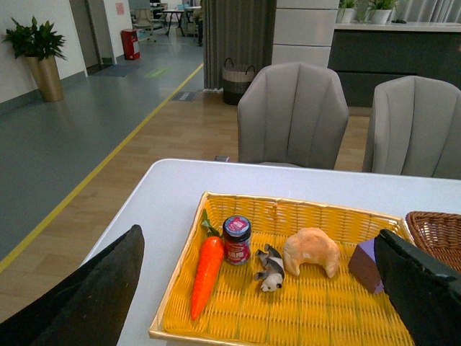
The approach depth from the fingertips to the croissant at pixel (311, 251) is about 27.2 centimetres.
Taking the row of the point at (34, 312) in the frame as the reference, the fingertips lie above it.
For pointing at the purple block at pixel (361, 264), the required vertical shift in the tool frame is down.
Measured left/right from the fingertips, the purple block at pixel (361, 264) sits 20.3 centimetres to the right.
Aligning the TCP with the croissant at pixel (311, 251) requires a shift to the right.
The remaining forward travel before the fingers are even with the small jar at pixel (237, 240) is 26.6 centimetres.
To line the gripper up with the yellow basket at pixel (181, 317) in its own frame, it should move 7.6 centimetres to the left and 29.7 centimetres down.
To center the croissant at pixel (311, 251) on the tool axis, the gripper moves 12.7 centimetres to the right and 27.4 centimetres down.
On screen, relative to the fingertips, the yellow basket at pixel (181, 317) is lower.
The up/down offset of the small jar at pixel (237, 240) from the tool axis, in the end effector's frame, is 24.4 centimetres down.
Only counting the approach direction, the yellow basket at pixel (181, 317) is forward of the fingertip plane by 16.9 centimetres.
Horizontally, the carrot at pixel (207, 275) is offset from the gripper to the left.
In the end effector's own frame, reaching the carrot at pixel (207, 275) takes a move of 4.4 centimetres to the left, 29.0 centimetres down and 23.6 centimetres forward.
